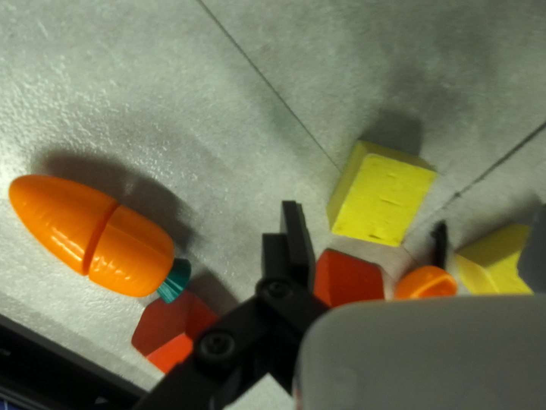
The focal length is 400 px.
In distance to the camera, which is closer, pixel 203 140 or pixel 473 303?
pixel 473 303

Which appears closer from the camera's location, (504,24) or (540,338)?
(540,338)

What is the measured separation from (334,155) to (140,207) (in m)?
0.097

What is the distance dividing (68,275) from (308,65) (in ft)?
0.488

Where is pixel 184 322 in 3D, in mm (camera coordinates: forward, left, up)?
(184, 41, -54)

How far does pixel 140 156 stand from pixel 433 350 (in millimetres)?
142

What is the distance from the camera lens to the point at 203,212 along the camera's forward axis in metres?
0.195

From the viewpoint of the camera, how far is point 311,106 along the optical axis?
18.7 centimetres

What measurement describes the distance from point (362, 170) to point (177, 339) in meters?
0.111

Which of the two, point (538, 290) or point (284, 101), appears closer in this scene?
point (538, 290)

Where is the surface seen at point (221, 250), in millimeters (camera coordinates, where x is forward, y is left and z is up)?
(208, 27, -23)

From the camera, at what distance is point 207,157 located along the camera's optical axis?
184mm

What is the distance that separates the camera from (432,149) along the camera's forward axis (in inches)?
8.47

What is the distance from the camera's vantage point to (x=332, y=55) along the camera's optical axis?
0.180 meters

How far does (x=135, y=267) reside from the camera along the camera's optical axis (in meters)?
0.161

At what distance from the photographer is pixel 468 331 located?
0.251 feet

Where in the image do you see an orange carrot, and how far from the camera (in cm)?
(132, 254), 15.9 cm

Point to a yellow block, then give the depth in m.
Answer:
(383, 197), 0.184 m

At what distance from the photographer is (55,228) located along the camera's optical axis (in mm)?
149
